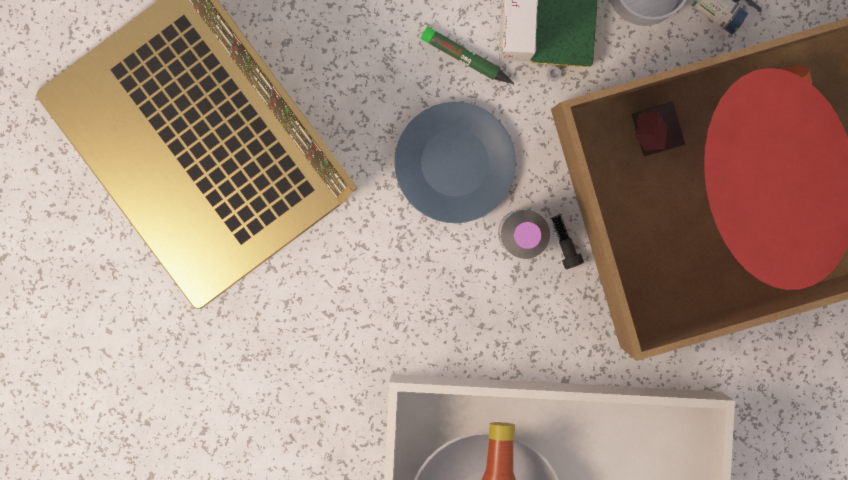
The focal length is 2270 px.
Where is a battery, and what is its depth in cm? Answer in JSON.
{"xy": [722, 13], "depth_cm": 270.1}
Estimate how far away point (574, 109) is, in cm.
273.4
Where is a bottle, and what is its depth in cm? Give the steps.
Location: (524, 233)
Opposite edges: (498, 234), (549, 234)
Apparent span = 549 − 498 = 51 px
Real span ≈ 5.9 cm
Distance from the camera = focal length × real span ÷ apparent span = 2270 × 5.9 ÷ 51 = 262.6 cm
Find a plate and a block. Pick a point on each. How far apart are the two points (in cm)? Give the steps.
Plate: at (779, 178), depth ≈ 253.5 cm
Block: at (651, 131), depth ≈ 264.1 cm
Gap across the image ≈ 14.4 cm
Depth gap = 264.1 − 253.5 = 10.6 cm
Total distance = √(gap across the image² + depth gap²) = √(14.4² + 10.6²) = 17.9 cm
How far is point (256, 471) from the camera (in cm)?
274.7
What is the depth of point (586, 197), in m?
2.559
